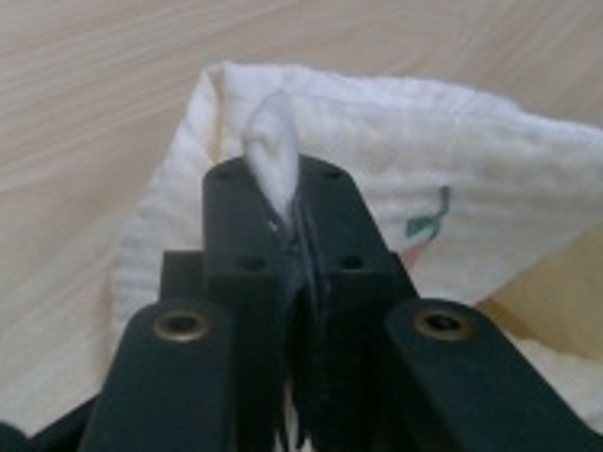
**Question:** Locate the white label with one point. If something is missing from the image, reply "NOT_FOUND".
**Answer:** NOT_FOUND

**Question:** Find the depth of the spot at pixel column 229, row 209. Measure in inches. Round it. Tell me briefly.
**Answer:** The depth is 4 inches.

